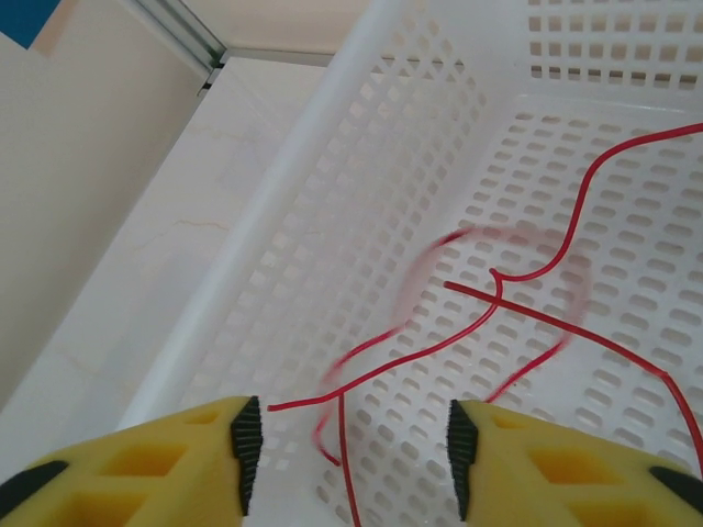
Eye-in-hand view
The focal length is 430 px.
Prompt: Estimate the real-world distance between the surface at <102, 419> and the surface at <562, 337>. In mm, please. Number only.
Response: 357

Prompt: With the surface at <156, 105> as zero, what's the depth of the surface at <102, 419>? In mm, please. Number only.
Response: -161

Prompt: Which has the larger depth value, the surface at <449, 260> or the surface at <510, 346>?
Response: surface at <449, 260>

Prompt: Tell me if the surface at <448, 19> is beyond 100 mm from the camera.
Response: Yes

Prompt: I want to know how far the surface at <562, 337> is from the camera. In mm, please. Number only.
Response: 200

